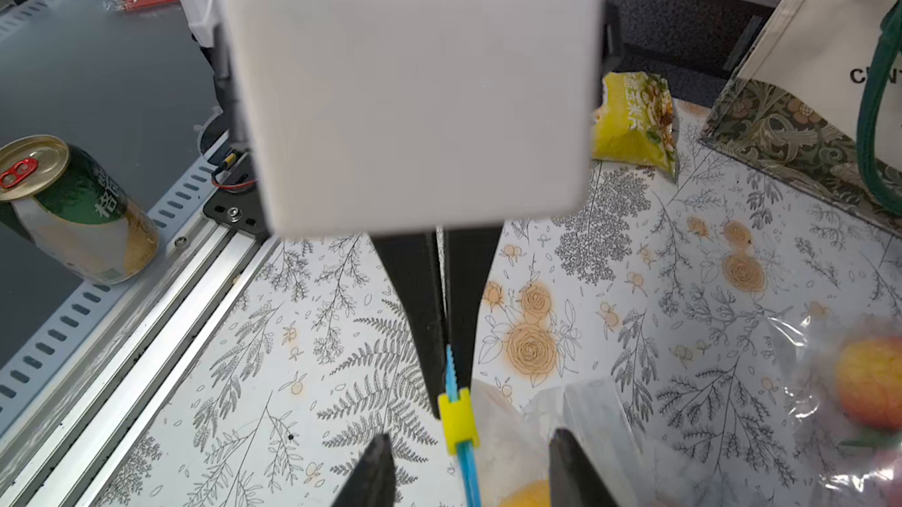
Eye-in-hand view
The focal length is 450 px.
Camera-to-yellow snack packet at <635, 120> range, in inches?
About 18.3 in.

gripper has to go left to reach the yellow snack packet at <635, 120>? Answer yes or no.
No.

